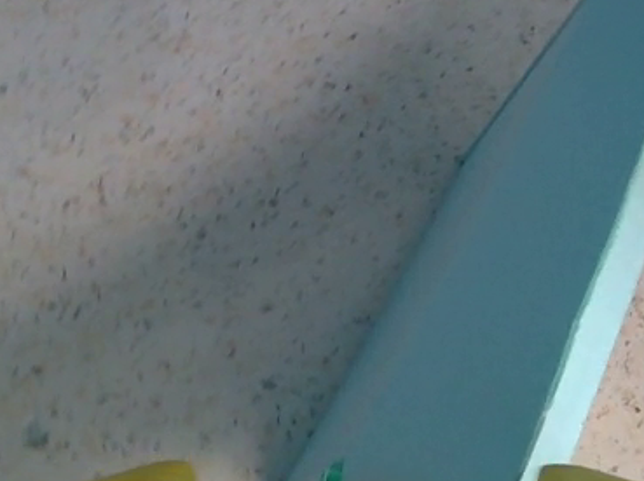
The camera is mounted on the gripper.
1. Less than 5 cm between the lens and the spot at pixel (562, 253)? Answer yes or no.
No.
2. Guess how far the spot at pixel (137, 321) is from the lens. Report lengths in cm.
22.8 cm.
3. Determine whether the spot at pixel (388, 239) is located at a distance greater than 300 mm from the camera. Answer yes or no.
No.
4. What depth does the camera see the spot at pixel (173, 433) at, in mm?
217 mm.
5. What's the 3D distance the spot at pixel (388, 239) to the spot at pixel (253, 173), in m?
0.056 m.
